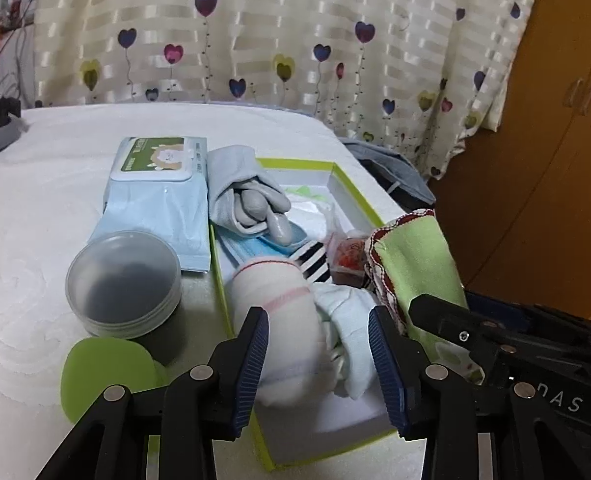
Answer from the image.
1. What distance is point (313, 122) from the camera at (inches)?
21.2 inches.
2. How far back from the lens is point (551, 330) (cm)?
12.7 centimetres.
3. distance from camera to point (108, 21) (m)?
0.419 metres.
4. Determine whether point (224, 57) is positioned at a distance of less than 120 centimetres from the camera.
Yes.
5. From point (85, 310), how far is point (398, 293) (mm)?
179 millimetres.
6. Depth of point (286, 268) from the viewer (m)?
0.174 metres.
